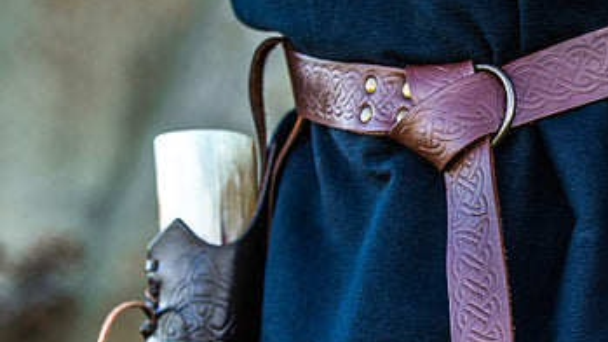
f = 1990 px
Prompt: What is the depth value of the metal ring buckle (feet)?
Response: Roughly 4.0 feet.

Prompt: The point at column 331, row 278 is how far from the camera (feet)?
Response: Depth: 4.2 feet.

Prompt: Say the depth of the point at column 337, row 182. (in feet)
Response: 4.3 feet or so.

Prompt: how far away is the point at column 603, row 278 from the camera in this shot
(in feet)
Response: Close to 3.9 feet.

